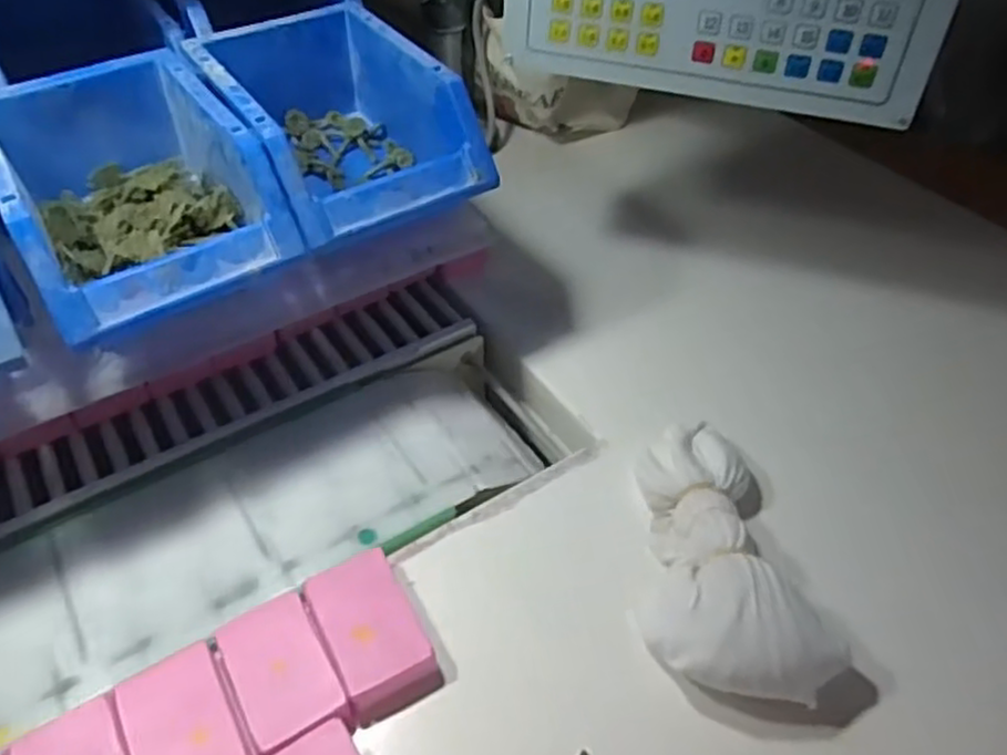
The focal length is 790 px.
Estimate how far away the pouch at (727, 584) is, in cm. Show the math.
Opposite edges: (663, 433), (814, 708)
True size ≈ 16.6 cm
Apparent size = √((814 − 663)² + (708 − 433)²) = 314 px
Distance = focal length × true size / apparent size = 790 × 16.6 / 314 = 41.8 cm
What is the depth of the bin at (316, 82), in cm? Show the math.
Opposite edges: (182, 42), (496, 185)
True size ≈ 21.6 cm
Apparent size = √((496 − 182)² + (185 − 42)²) = 345 px
Distance = focal length × true size / apparent size = 790 × 21.6 / 345 = 49.5 cm
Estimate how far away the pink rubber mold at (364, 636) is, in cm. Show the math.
Opposite edges: (343, 563), (404, 707)
True size ≈ 7.9 cm
Apparent size = √((404 − 343)² + (707 − 563)²) = 156 px
Distance = focal length × true size / apparent size = 790 × 7.9 / 156 = 40.0 cm
